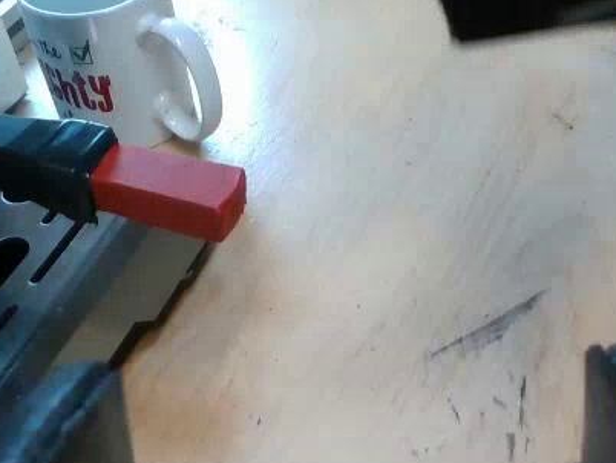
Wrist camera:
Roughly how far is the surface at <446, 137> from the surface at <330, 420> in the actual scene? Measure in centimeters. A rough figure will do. Roughly 20 centimeters.
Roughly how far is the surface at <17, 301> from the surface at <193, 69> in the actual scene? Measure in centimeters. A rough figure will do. Roughly 16 centimeters.
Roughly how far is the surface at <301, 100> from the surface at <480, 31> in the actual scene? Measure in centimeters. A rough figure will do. Roughly 38 centimeters.
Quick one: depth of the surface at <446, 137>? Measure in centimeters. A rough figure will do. About 53 centimeters.
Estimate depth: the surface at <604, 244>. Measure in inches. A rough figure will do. 18 inches, roughly.
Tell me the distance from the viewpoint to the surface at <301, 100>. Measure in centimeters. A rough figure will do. Looks like 57 centimeters.
